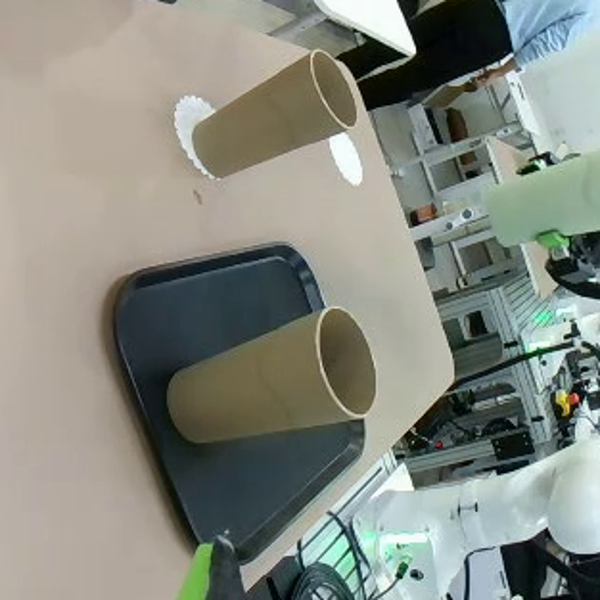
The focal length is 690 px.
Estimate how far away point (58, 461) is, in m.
0.444
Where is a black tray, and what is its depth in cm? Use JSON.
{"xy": [179, 313], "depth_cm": 60.1}
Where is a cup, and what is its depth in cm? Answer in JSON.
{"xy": [307, 374], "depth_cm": 48.6}
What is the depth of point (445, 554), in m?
1.085
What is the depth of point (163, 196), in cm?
62.2
